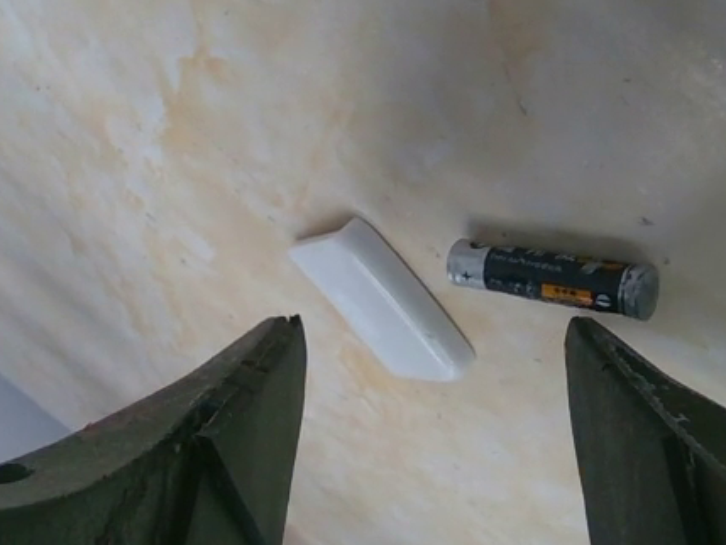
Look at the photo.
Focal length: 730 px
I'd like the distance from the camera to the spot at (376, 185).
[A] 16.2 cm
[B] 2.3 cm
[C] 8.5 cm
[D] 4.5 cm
A
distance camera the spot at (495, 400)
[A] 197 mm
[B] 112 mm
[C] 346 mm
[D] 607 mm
A
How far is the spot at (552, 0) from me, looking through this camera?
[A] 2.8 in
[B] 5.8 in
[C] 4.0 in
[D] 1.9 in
C
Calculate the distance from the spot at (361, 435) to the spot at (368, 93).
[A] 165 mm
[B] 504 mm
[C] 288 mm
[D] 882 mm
A
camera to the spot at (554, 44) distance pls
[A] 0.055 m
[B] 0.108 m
B
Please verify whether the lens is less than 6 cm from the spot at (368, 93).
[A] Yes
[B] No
B
